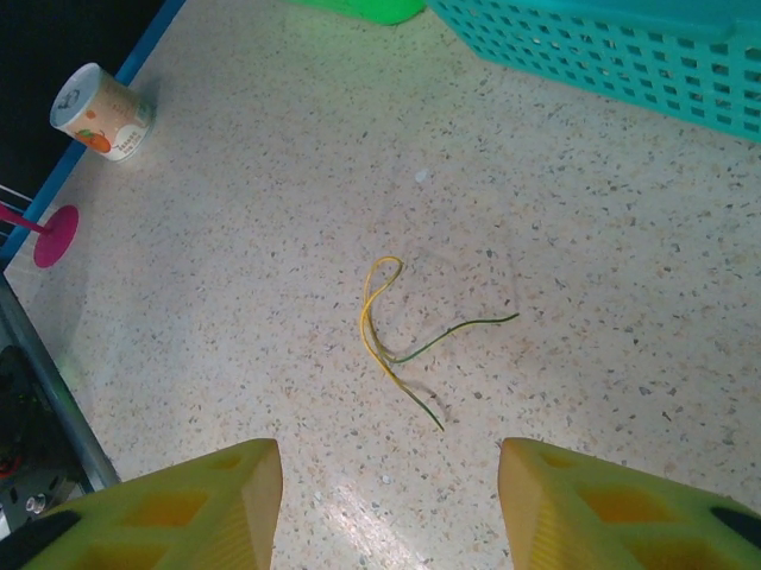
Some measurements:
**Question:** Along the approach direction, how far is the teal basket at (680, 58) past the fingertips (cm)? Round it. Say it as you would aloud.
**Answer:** twelve centimetres

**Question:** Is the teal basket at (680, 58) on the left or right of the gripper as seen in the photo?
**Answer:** right

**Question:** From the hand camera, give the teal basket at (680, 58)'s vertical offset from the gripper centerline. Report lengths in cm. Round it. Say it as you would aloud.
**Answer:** seven centimetres up

